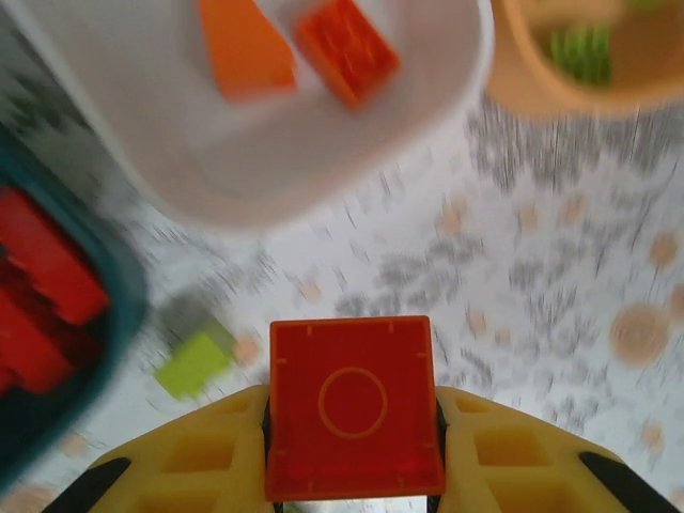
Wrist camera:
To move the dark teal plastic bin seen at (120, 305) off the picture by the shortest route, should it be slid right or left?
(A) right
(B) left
B
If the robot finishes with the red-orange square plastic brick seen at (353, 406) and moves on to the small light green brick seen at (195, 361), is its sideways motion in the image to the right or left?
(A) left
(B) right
A
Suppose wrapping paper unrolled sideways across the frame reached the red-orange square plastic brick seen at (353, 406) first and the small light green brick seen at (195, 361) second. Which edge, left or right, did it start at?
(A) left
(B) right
B
